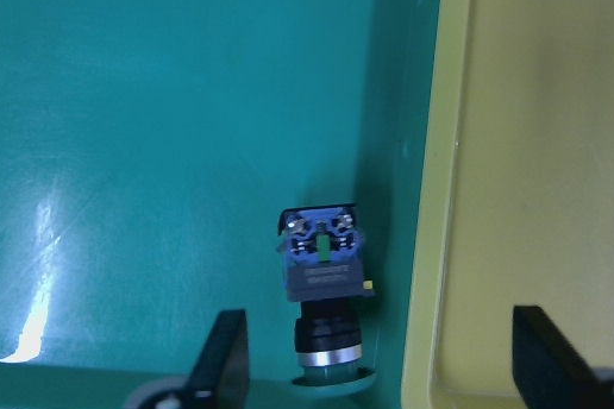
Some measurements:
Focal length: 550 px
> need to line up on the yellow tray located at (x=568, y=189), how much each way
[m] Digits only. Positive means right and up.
(0.113, 0.010)
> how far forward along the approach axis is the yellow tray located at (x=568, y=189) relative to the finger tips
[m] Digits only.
0.141
